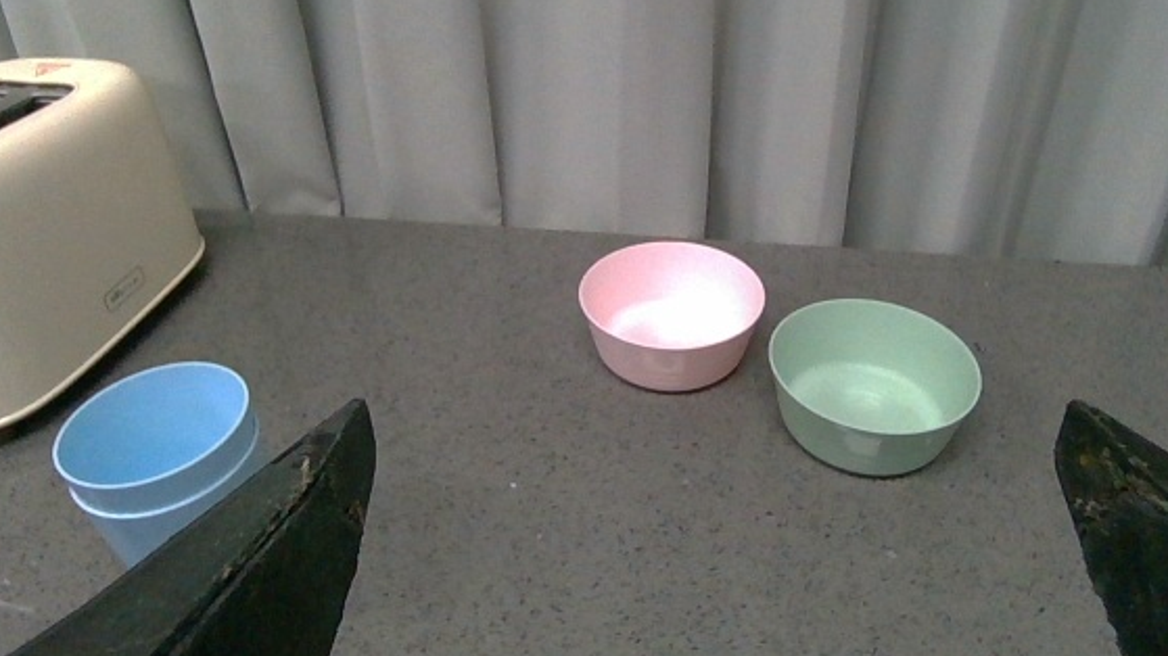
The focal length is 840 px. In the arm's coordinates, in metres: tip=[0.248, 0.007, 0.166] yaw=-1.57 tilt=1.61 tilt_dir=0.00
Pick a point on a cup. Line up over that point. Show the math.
Cup: pixel (161, 443)
Spot straight below the gripper: below the picture
Error right in the picture ~ -0.237 m
Error up in the picture ~ 0.223 m
Picture right, in the arm's axes = (cos(yaw), sin(yaw)) = (cos(-1.57), sin(-1.57)) = (0.001, -1.000)
Picture up, in the arm's axes = (-sin(yaw), cos(yaw)) = (1.000, 0.001)
Move = error right * picture right + error up * picture up = -0.237 * (0.001, -1.000) + 0.223 * (1.000, 0.001) = (0.223, 0.237) m
Goal = tip + move = (0.248, 0.007) + (0.223, 0.237) = (0.471, 0.244) m
Distance to move = sqrt(0.223**2 + 0.237**2) = 0.325 m
Lined up already (within 0.02 m)? 0.325 >= 0.02, so no
